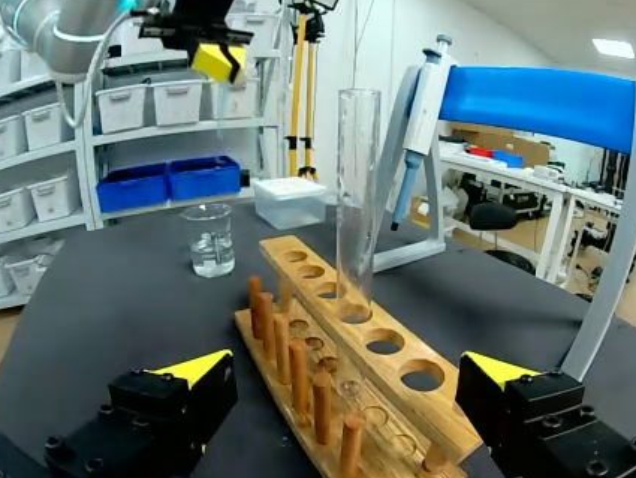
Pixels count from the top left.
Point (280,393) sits 208 mm from the camera.
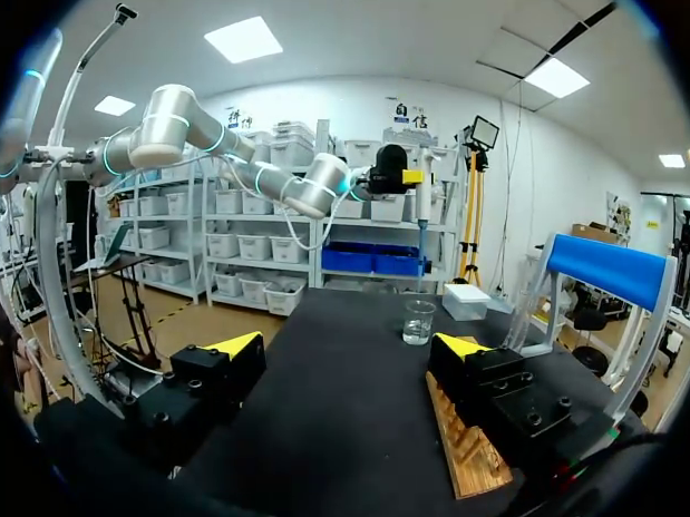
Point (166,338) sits 1456 mm from the camera.
